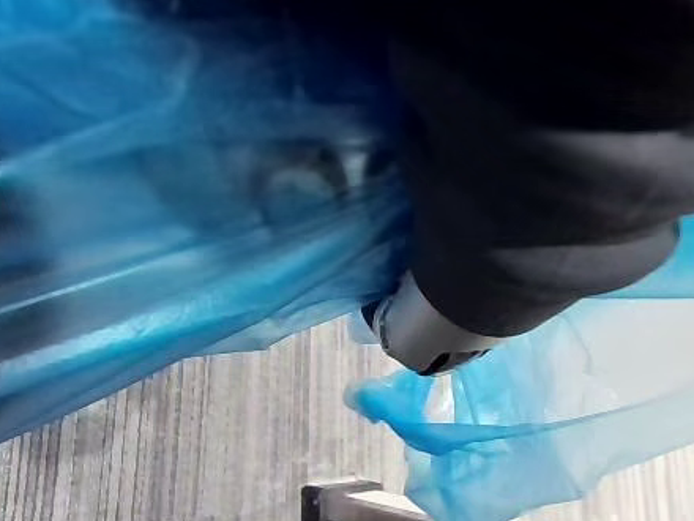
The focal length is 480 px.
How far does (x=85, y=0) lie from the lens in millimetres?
70

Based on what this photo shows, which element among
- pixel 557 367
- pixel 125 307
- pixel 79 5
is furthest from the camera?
pixel 557 367

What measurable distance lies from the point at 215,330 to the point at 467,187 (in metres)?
0.135

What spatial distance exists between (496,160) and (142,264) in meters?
0.068

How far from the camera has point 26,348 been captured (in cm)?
9.7

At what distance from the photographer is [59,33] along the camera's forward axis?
7.2 cm

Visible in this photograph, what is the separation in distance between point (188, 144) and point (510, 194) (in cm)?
5.4

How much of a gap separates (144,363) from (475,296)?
14.1cm

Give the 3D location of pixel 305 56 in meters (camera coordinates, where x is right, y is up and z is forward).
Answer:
(-0.006, 0.031, 0.077)

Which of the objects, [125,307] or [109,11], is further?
[125,307]

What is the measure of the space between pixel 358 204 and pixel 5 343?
0.224ft

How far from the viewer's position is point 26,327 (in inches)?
3.72

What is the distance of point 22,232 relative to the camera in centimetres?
8.5

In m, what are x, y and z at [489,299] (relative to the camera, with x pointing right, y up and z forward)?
(0.024, -0.006, 0.077)

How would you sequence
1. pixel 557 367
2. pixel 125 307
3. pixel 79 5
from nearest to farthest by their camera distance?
pixel 79 5 → pixel 125 307 → pixel 557 367

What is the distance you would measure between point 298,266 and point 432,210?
0.154 feet

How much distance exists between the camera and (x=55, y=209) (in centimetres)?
8.5

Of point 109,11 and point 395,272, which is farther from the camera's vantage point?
point 395,272

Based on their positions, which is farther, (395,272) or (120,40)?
(395,272)

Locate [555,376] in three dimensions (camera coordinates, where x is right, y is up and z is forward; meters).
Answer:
(0.098, -0.054, 0.210)

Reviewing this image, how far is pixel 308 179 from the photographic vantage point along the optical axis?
0.314 ft

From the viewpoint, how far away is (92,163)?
82 millimetres

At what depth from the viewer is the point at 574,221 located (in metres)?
0.057
